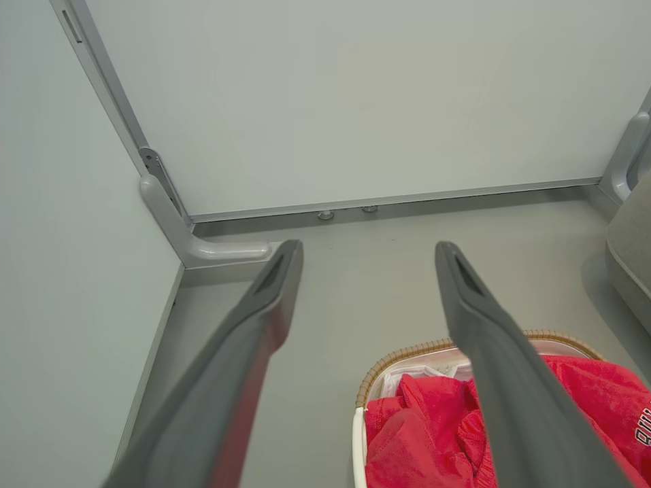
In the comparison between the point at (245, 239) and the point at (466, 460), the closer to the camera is the point at (466, 460).
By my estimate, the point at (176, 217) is 55.7cm from the camera.
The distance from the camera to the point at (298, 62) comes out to 51.0cm.
